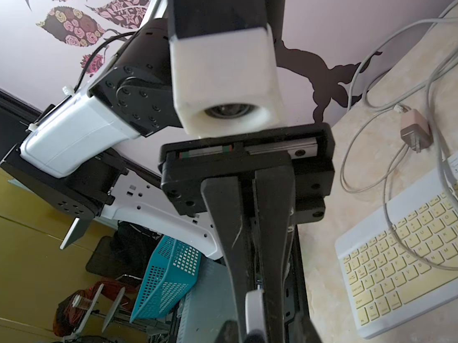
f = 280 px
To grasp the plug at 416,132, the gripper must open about 59 mm.
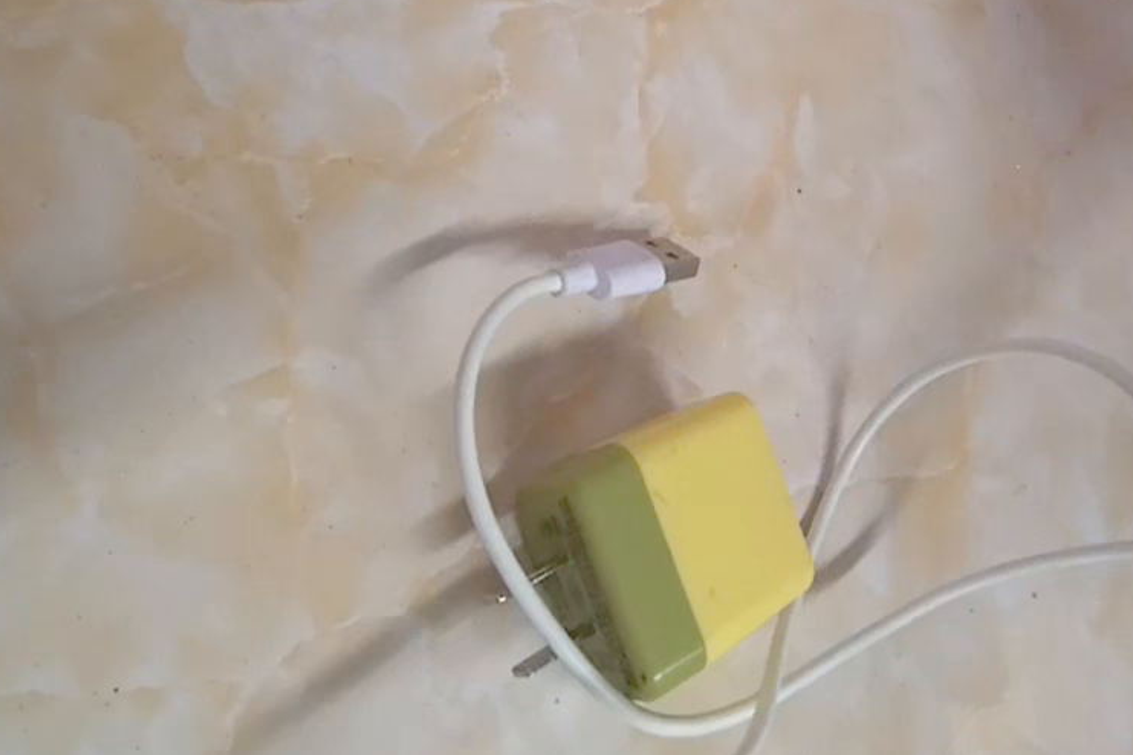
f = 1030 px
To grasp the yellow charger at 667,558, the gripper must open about 50 mm.
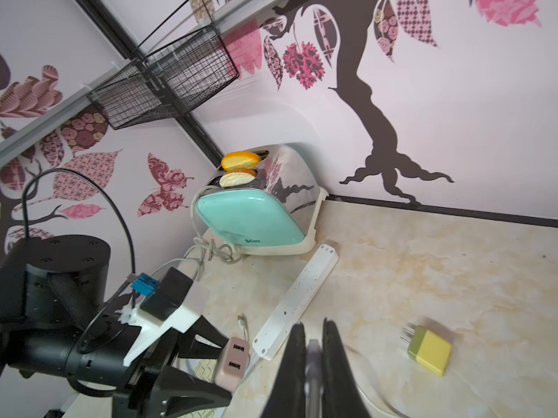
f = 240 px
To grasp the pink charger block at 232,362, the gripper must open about 31 mm.
